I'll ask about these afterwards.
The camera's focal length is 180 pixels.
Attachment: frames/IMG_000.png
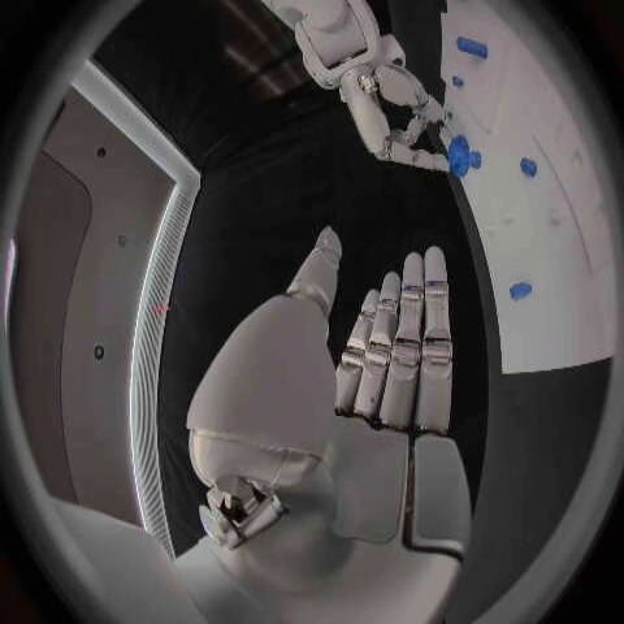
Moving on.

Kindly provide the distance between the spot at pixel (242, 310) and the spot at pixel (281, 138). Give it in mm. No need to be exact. It comes to 1016 millimetres.
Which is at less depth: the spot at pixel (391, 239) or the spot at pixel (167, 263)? It's the spot at pixel (391, 239).
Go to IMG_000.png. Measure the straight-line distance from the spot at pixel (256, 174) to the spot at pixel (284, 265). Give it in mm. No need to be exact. They're about 673 millimetres apart.
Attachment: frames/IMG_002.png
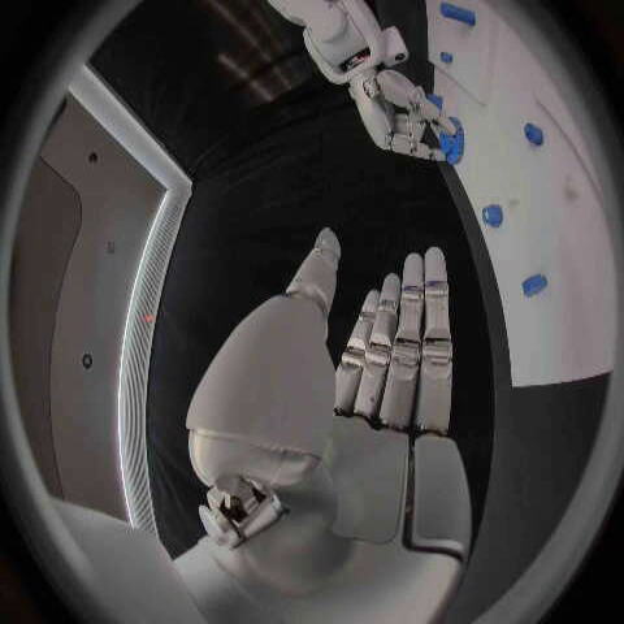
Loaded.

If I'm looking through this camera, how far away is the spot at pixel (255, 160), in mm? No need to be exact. 1042 millimetres or so.
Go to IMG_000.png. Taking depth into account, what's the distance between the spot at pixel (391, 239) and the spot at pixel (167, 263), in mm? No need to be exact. Close to 1610 millimetres.
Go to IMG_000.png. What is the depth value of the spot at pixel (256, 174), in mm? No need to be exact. Approximately 1031 millimetres.
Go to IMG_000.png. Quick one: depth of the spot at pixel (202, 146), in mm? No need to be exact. Roughly 1062 millimetres from the viewpoint.
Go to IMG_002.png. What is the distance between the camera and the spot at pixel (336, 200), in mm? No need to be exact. That's 733 millimetres.
